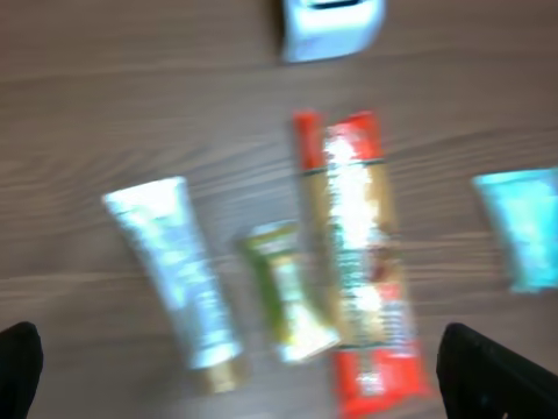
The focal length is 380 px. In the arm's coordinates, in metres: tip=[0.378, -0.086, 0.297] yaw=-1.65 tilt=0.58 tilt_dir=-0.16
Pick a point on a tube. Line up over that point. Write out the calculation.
Tube: at (151, 210)
Spot straight below the gripper: (216, 276)
Error right in the image ≈ -0.064 m
Error up in the image ≈ 0.065 m
Image right, in the arm's axes = (cos(yaw), sin(yaw)) = (cos(-1.65), sin(-1.65)) = (-0.079, -0.997)
Image up, in the arm's axes = (-sin(yaw), cos(yaw)) = (0.997, -0.079)
Move = error right * image right + error up * image up = -0.064 * (-0.079, -0.997) + 0.065 * (0.997, -0.079) = (0.070, 0.059) m
New position = tip + move = (0.378, -0.086) + (0.070, 0.059) = (0.448, -0.027) m
Distance to move = sqrt(0.070^2 + 0.059^2) = 0.092 m
Already lined up (within 0.02 m)? 0.092 >= 0.02, so no
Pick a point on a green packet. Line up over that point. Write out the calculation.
Green packet: at (303, 332)
Spot straight below the gripper: (216, 276)
Error right in the image ≈ 0.081 m
Error up in the image ≈ -0.047 m
Image right, in the arm's axes = (cos(yaw), sin(yaw)) = (cos(-1.65), sin(-1.65)) = (-0.079, -0.997)
Image up, in the arm's axes = (-sin(yaw), cos(yaw)) = (0.997, -0.079)
Move = error right * image right + error up * image up = 0.081 * (-0.079, -0.997) + (-0.047) * (0.997, -0.079) = (-0.053, -0.077) m
New position = tip + move = (0.378, -0.086) + (-0.053, -0.077) = (0.325, -0.163) m
Distance to move = sqrt((-0.053)^2 + (-0.077)^2) = 0.093 m
Already lined up (within 0.02 m)? 0.093 >= 0.02, so no
